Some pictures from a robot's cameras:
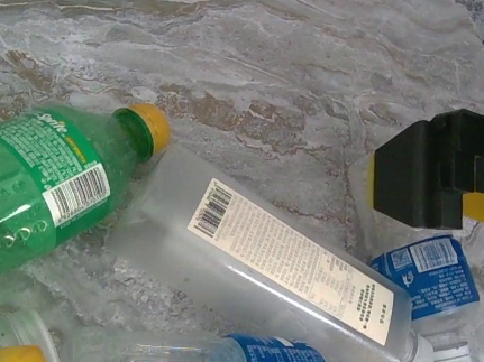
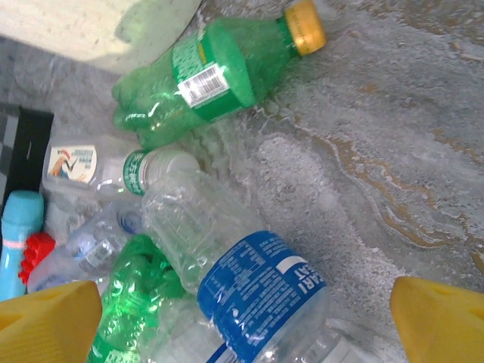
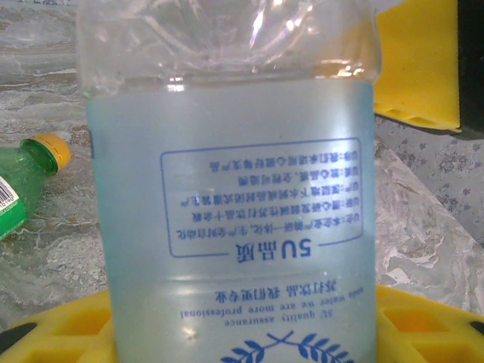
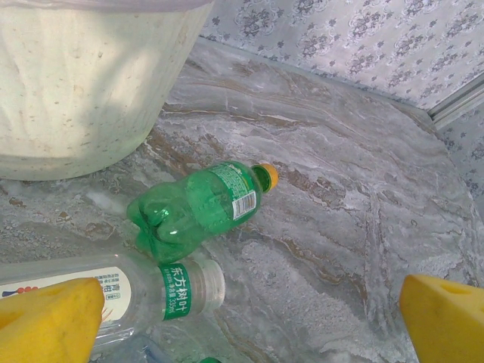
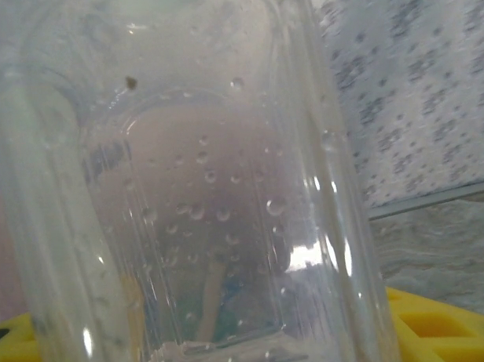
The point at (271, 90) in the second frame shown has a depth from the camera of 219 millimetres.
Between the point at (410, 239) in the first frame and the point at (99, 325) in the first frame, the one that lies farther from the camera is the point at (410, 239) in the first frame.
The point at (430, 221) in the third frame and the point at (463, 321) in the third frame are 477 millimetres apart.
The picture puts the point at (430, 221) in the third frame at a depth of 467 millimetres.
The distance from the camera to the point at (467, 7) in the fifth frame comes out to 385 millimetres.
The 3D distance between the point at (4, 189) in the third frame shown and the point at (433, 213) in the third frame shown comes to 548 millimetres.
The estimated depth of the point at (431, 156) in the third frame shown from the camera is 578 millimetres.
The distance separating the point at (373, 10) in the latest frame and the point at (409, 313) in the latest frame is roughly 382 millimetres.
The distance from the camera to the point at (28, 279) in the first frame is 219 millimetres.
